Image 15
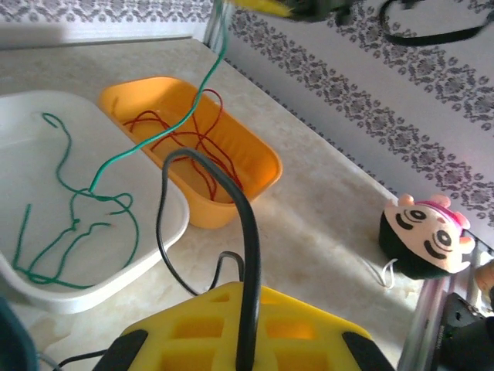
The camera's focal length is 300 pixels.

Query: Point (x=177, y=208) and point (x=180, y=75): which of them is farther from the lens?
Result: Point (x=180, y=75).
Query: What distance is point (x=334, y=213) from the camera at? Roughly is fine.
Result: 0.50 m.
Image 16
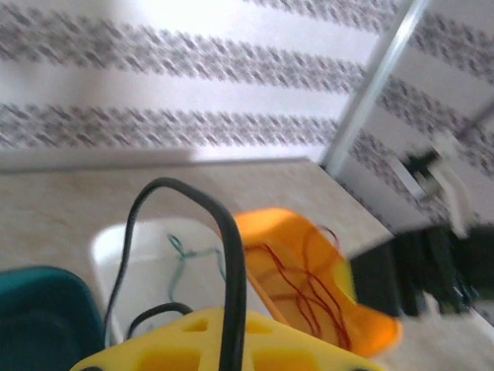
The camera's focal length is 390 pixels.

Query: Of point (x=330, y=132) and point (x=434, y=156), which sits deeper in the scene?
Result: Point (x=330, y=132).
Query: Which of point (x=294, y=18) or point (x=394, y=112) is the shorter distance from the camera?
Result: Point (x=294, y=18).
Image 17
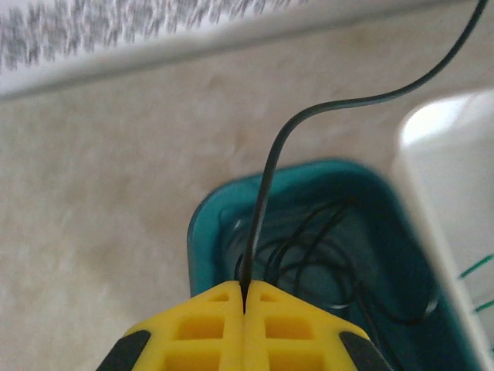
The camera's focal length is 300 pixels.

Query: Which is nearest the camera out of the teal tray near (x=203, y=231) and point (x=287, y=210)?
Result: The teal tray near (x=203, y=231).
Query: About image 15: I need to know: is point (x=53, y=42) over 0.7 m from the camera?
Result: No.
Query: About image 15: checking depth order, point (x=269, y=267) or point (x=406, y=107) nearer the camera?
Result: Point (x=269, y=267).
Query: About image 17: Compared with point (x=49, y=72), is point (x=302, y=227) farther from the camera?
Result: No.
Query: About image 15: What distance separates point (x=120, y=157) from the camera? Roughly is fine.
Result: 0.34 m.
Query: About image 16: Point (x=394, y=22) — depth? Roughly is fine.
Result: 0.80 m.
